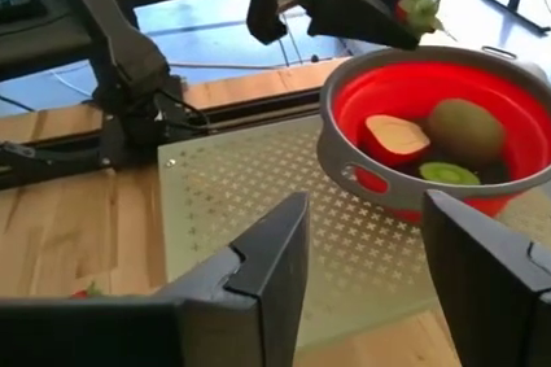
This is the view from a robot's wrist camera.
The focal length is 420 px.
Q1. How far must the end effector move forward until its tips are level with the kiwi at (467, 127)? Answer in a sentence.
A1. The remaining forward travel before the fingers are even with the kiwi at (467, 127) is 25.0 centimetres.

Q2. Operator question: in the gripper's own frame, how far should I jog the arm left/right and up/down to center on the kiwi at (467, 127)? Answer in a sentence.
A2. The alignment correction needed for the kiwi at (467, 127) in the gripper's own frame is 10.7 centimetres to the right and 6.9 centimetres down.

